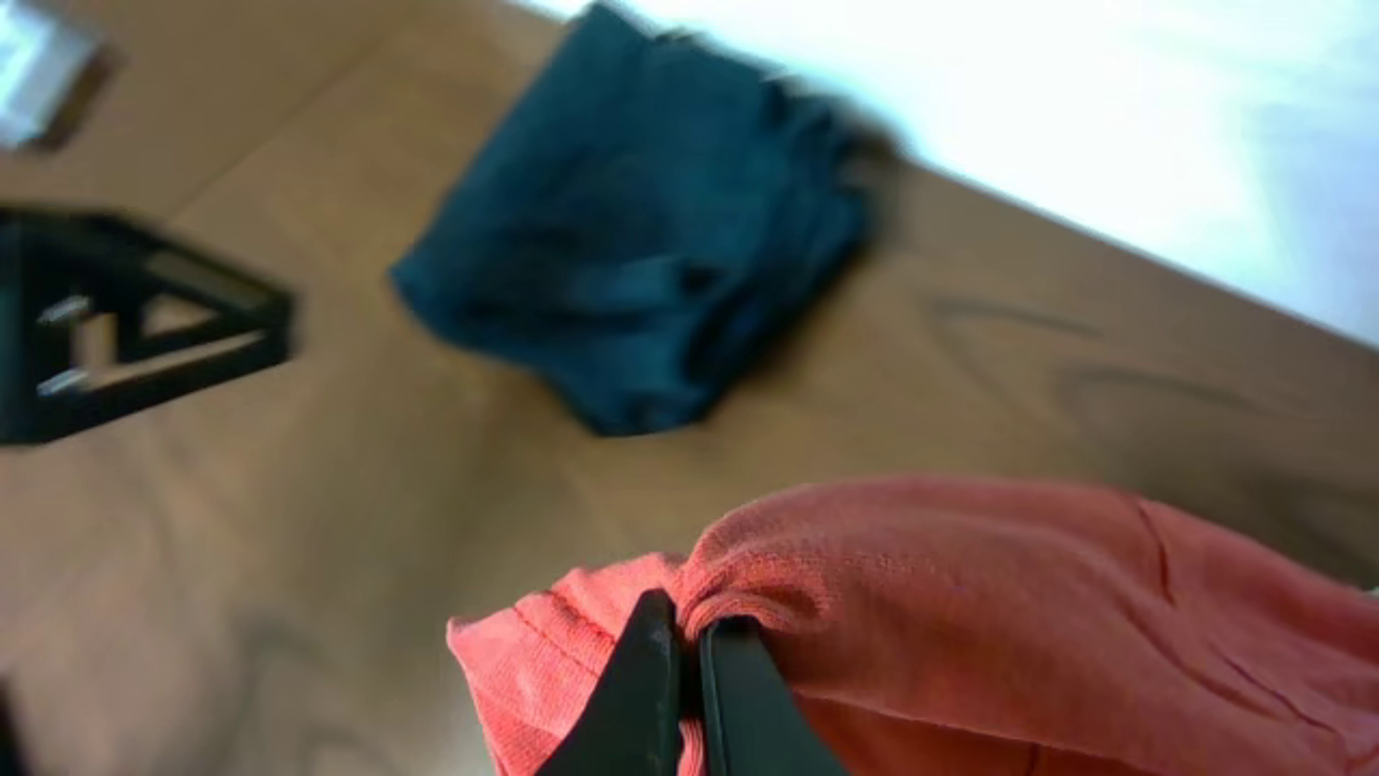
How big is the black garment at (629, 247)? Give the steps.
Actual size ≈ 22.9 cm
Opposite edges: (539, 369), (761, 73)
Size in the image = √((761 - 539)² + (369 - 73)²) = 370 px
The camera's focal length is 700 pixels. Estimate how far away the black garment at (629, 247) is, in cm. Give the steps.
Distance from the camera = focal length · actual size / size in the image = 700 · 22.9 / 370 = 43.3 cm
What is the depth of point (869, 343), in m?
0.46
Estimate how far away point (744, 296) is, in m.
0.40
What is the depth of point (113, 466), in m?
0.59
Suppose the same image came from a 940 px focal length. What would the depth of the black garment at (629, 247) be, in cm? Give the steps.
Distance from the camera = focal length · actual size / size in the image = 940 · 22.9 / 370 = 58.2 cm
